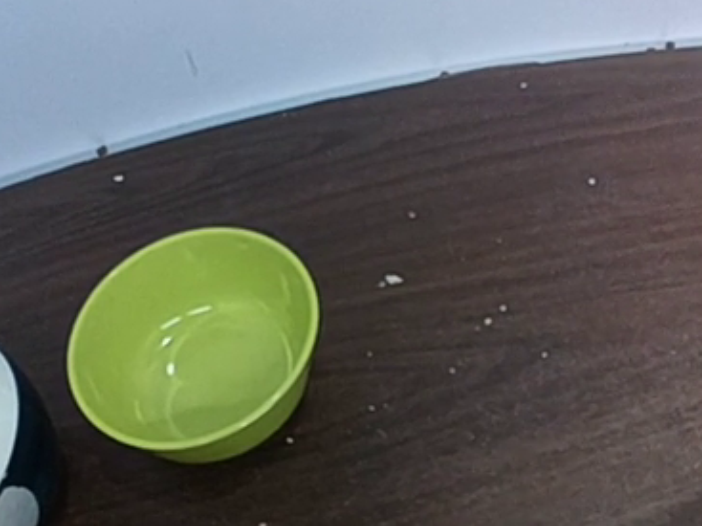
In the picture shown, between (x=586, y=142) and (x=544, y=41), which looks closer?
(x=586, y=142)

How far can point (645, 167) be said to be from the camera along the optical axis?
1.214ft

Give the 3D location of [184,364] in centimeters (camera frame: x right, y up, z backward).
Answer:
(-8.1, -4.8, -30.4)

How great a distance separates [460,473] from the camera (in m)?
0.26

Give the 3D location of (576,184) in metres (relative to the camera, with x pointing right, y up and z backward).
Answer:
(0.134, 0.048, -0.366)

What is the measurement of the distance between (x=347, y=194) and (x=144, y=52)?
0.19 metres

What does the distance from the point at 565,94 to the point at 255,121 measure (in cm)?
22.0

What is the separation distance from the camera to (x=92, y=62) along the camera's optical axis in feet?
1.41

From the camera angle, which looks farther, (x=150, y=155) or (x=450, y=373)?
(x=150, y=155)

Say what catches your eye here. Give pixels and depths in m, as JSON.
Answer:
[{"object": "green bowl", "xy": [192, 339], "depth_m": 0.310}]

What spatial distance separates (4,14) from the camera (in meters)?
0.39

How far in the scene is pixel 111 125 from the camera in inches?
18.56

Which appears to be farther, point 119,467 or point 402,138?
point 402,138

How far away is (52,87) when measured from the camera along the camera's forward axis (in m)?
0.44

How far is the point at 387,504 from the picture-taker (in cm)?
25.6

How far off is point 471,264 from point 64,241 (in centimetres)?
25.8

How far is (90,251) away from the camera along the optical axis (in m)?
0.38

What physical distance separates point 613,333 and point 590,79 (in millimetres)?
228
